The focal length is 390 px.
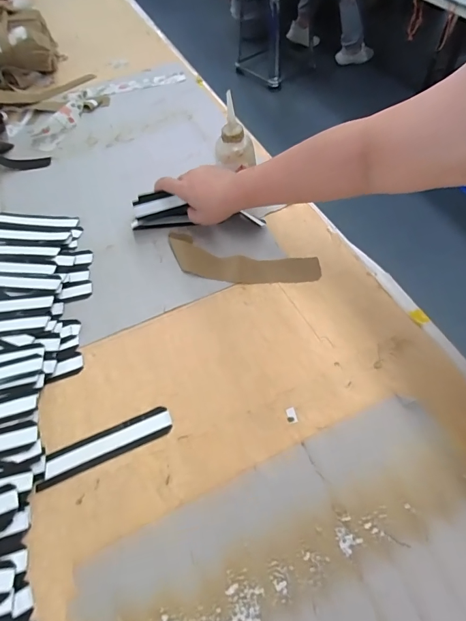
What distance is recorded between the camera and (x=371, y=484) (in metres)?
0.390

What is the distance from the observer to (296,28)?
7.230ft

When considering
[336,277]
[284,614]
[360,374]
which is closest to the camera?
[284,614]

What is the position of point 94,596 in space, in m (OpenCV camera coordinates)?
(-0.116, 0.238, 0.364)

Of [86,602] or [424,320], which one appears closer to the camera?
[86,602]

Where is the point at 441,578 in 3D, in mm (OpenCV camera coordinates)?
(177, 223, 356)

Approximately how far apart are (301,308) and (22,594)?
384mm

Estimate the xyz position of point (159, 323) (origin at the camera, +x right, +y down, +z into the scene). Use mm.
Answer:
(-92, 13, 498)

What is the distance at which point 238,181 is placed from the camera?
1.543 feet

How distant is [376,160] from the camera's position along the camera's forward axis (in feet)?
1.138

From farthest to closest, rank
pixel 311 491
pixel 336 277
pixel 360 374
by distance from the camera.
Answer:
pixel 336 277, pixel 360 374, pixel 311 491

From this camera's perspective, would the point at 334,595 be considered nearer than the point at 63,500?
Yes

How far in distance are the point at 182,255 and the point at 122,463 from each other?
0.861 ft

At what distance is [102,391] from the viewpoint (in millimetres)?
455

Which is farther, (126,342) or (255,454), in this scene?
(126,342)

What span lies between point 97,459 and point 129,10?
122.1cm

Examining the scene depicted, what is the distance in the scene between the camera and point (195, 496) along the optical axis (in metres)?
0.399

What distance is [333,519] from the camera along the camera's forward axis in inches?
14.96

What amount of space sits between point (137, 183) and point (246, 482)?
49.0cm

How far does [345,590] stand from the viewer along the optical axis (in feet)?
1.171

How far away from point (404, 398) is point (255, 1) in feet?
8.279

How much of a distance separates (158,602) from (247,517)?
96 millimetres

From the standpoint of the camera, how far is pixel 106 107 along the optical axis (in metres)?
0.763
